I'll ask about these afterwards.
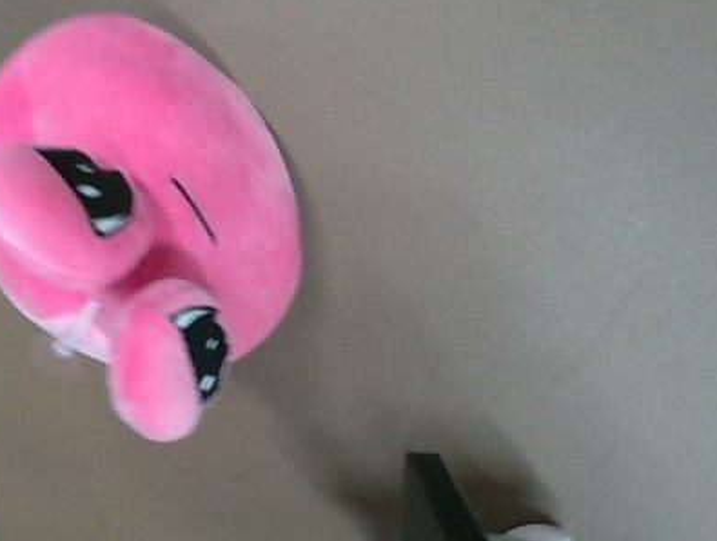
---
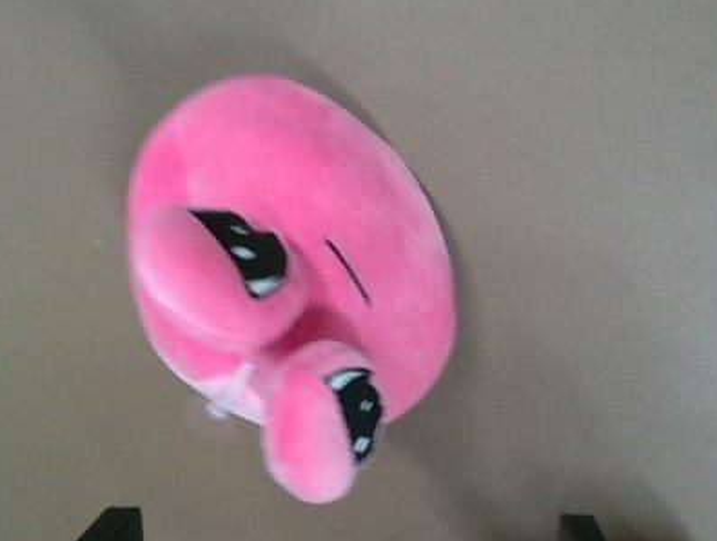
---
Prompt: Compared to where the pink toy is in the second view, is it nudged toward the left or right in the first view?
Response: left

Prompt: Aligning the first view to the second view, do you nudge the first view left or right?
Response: right

